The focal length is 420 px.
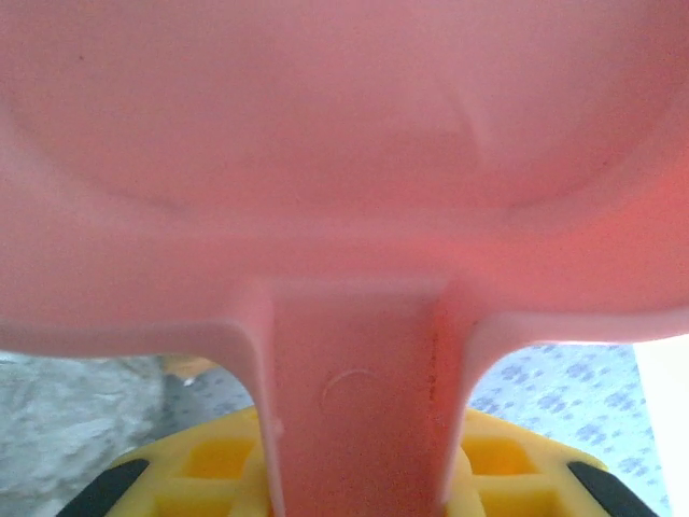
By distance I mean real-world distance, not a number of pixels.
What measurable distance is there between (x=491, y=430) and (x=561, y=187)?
0.045m

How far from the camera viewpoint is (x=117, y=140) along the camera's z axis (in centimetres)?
7.4

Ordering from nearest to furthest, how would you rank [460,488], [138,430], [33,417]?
[460,488] < [33,417] < [138,430]

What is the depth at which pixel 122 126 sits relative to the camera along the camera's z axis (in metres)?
0.074

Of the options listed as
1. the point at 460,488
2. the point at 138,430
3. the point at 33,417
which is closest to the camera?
the point at 460,488

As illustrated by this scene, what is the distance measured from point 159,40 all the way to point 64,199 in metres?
0.031

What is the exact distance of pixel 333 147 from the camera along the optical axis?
7.6 cm

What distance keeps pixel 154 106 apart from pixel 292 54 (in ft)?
0.084

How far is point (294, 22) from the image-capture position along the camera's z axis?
70mm

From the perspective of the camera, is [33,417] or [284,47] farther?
[33,417]

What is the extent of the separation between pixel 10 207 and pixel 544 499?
0.298 ft

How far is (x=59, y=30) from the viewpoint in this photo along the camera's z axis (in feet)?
0.221

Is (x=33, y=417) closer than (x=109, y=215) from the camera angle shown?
No

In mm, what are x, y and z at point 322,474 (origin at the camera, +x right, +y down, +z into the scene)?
(-4, 31, 61)

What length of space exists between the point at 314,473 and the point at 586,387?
0.918 meters

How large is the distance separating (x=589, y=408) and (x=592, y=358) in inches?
3.85

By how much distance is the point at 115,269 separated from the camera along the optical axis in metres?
0.061

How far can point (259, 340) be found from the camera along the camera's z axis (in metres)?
0.052

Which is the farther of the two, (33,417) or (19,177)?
(33,417)

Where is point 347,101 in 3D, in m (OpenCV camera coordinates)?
(0.000, -0.028, 0.075)

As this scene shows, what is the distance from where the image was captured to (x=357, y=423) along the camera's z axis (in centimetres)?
5.9

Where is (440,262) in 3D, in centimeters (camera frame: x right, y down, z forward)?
(1.3, 0.0, 6.2)

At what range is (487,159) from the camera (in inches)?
3.03
